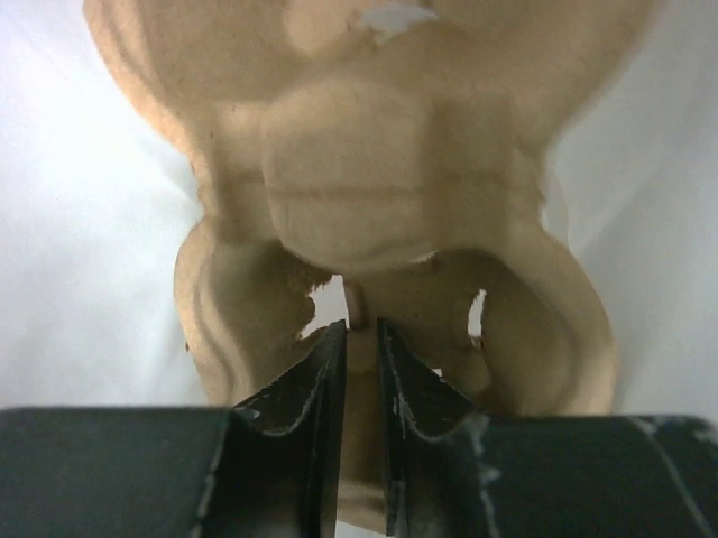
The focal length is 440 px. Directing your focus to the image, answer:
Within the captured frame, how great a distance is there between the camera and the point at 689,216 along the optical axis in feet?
0.559

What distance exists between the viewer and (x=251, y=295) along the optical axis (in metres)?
0.123

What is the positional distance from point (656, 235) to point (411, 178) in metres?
0.145

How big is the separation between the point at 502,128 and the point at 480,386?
0.079 m

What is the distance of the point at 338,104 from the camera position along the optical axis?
0.287ft

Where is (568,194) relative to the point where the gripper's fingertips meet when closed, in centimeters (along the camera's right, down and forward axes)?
(8.2, -4.9, 2.5)

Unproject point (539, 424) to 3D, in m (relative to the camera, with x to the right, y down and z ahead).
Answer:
(0.014, 0.012, 0.034)

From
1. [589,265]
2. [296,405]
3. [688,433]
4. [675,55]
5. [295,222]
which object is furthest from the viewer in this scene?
[589,265]

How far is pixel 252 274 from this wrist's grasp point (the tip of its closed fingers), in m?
0.044

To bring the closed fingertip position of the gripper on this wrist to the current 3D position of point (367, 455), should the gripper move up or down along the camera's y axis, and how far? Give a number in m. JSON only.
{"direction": "down", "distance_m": 0.035}

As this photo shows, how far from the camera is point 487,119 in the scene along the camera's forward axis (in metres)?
0.091

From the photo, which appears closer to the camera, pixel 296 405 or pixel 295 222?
pixel 296 405

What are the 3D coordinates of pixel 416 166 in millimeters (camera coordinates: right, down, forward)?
(11, -22, 91)

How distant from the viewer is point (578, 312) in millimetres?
104

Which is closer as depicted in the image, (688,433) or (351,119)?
(688,433)

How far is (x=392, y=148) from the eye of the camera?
0.089 meters

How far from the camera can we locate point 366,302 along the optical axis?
131 millimetres

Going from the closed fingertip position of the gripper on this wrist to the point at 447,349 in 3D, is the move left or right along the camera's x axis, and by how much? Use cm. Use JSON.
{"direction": "right", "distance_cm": 2.6}

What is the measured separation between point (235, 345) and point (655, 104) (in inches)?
5.80

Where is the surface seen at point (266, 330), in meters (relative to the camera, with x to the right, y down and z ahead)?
(-0.029, 0.017, 0.128)

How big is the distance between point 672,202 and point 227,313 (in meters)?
0.166

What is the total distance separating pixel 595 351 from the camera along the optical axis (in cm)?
10.7

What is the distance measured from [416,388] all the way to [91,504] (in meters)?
0.066

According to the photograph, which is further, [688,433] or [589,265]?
[589,265]

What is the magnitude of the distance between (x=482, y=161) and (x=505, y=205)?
1.1 centimetres

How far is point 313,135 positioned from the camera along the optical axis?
0.090 m

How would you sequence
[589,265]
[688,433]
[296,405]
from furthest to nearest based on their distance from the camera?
[589,265] > [296,405] > [688,433]
